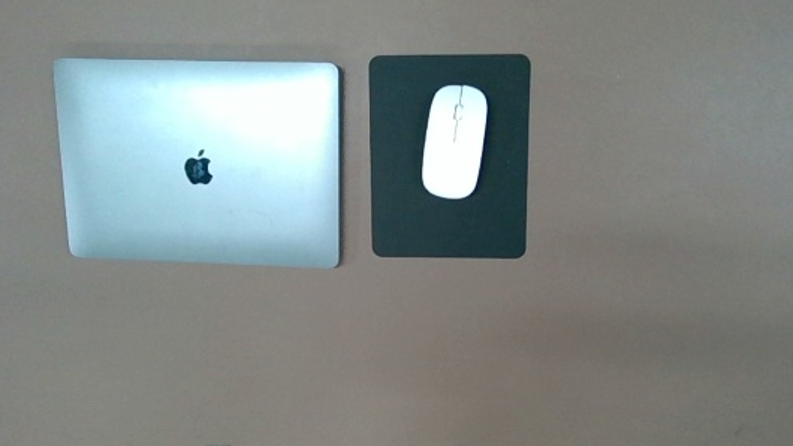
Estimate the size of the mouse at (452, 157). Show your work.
Actual size ≈ 11.4 cm
Endpoints: (447, 198), (461, 85)
Apparent size = √((461 − 447)² + (198 − 85)²) = 114 px
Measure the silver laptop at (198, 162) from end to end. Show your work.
Actual size ≈ 30.5 cm
Endpoints: (61, 160), (338, 165)
Apparent size = √((338 − 61)² + (165 − 160)²) = 277 px
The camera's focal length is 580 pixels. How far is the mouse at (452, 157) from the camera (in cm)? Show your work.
Distance = focal length × actual size / apparent size = 580 × 11.4 / 114 = 58.0 cm
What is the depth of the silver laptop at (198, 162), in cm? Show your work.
Distance = focal length × actual size / apparent size = 580 × 30.5 / 277 = 63.9 cm
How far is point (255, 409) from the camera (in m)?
0.666
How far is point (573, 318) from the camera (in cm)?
62.7
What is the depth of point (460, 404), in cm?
65.1
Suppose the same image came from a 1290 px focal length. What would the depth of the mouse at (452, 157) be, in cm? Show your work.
Distance = focal length × actual size / apparent size = 1290 × 11.4 / 114 = 129.0 cm
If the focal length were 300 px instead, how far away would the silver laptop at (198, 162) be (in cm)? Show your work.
Distance = focal length × actual size / apparent size = 300 × 30.5 / 277 = 33.0 cm
